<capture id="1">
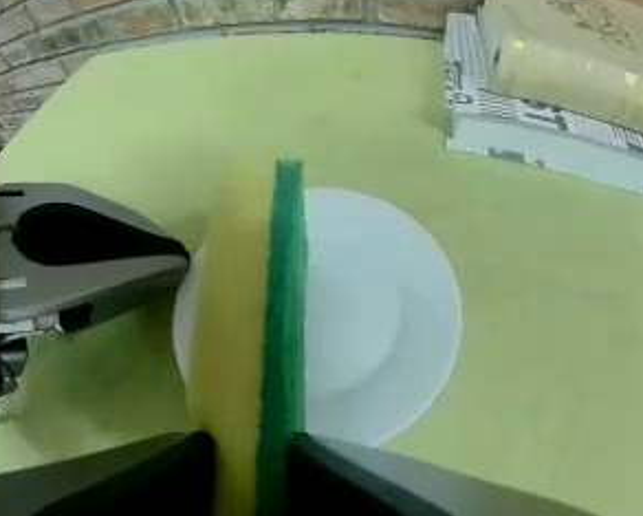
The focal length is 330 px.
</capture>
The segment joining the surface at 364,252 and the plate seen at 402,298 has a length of 3 centimeters.
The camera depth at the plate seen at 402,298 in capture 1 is 18 centimeters.
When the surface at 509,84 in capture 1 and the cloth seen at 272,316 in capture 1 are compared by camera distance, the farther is the surface at 509,84 in capture 1.
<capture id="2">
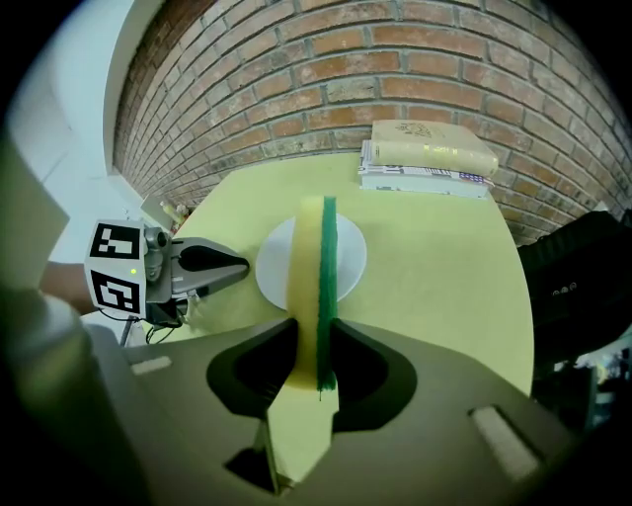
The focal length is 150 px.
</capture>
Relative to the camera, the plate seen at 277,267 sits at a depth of 21 centimeters.
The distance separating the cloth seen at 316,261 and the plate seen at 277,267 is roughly 11 centimeters.
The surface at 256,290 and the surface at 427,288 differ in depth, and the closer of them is the surface at 427,288.
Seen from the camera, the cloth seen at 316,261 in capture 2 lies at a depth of 11 centimeters.
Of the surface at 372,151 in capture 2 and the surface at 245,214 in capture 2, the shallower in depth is the surface at 372,151 in capture 2.
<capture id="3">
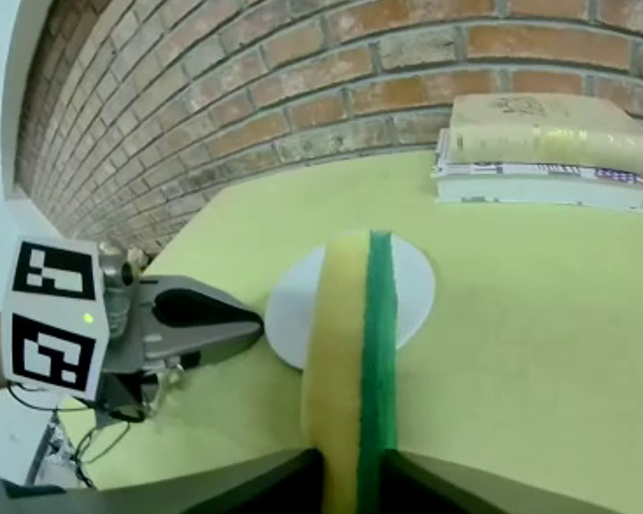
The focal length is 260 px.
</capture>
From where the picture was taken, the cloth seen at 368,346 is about 10 centimeters away.
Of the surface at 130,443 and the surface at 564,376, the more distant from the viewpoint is the surface at 130,443.
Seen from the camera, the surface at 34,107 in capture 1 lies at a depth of 57 centimeters.
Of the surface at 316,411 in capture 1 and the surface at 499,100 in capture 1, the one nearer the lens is the surface at 316,411 in capture 1.
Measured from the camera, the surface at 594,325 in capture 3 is 13 centimeters away.
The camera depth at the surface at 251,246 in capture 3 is 39 centimeters.
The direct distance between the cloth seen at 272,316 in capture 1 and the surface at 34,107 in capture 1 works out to 87 centimeters.
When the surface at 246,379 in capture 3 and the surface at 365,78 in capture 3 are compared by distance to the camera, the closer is the surface at 246,379 in capture 3.
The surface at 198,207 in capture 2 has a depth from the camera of 42 centimeters.
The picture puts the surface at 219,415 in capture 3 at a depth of 19 centimeters.
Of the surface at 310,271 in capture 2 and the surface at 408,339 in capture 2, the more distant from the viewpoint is the surface at 310,271 in capture 2.
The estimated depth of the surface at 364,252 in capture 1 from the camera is 19 centimeters.
